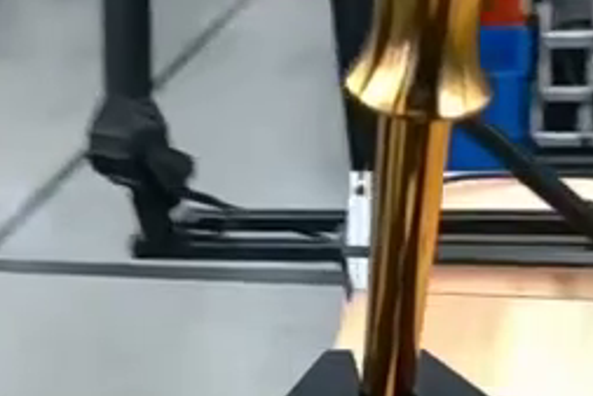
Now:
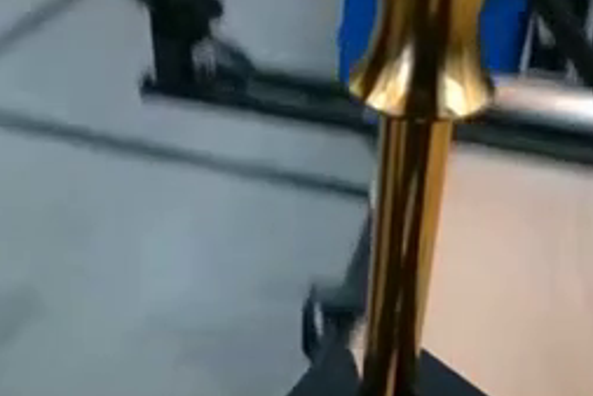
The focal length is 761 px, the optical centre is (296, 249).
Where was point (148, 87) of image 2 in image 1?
[136, 251]
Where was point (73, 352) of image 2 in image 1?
out of view
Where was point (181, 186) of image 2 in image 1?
[222, 301]
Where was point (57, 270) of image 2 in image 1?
out of view
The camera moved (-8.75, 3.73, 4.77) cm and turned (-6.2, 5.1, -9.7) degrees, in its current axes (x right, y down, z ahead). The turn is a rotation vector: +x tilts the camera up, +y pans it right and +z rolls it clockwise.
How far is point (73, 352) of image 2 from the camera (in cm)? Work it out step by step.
In image 1: out of view, so can't triangulate
Depth by eye ≈ 158.4 cm
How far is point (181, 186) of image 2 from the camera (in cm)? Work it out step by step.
In image 1: (222, 301)
Lens distortion: small
Without the rotation = (222, 301) rotated by (6.2, -5.1, 9.7) degrees = (152, 200)
Parallax in x = 152 - 181 = -29 px
Pixels from centre = 152 - 296 = -144 px
Depth = (focal length · move right - pixels from centre · move ahead) / parallax = (761 · (-8.75) - (-144) · 4.77) / (-29) = (-6658.75 - (-686.88)) / (-29) = -5971.87 / (-29) = 205.9 cm
